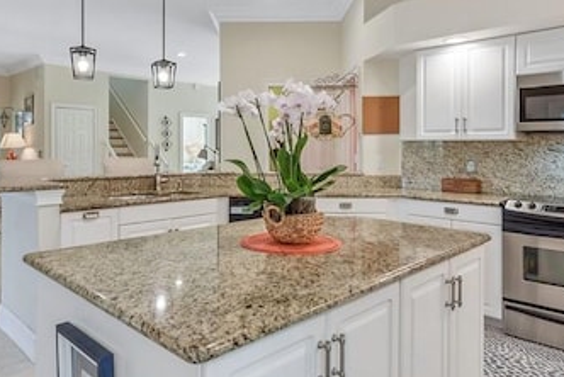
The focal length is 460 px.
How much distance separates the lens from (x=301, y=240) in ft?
5.71

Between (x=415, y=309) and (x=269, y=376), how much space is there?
0.69 metres

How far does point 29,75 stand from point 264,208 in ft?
25.9

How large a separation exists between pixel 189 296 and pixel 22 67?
27.9ft

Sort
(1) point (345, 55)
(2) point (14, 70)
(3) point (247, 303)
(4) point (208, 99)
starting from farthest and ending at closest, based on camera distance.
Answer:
(4) point (208, 99) → (2) point (14, 70) → (1) point (345, 55) → (3) point (247, 303)

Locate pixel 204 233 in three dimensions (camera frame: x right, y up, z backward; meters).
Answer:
(-0.36, -0.20, -2.10)

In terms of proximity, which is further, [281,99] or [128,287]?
[281,99]

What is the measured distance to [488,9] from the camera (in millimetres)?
3169

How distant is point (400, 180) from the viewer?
14.0 feet

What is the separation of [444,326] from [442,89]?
2.46 metres

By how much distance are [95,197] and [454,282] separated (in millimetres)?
2779

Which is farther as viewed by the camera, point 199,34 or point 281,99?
point 199,34

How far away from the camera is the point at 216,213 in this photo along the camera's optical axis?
396 cm

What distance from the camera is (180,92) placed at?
1008cm

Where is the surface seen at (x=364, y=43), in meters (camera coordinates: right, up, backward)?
(0.73, 1.31, -4.07)

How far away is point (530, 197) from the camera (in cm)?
348

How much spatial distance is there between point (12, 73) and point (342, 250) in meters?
8.94

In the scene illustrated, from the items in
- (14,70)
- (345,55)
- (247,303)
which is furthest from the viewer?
(14,70)

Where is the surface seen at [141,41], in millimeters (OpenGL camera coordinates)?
(-2064, 2161, -6530)

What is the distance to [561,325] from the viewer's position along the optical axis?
303 cm

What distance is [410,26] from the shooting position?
139 inches

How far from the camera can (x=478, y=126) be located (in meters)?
3.56
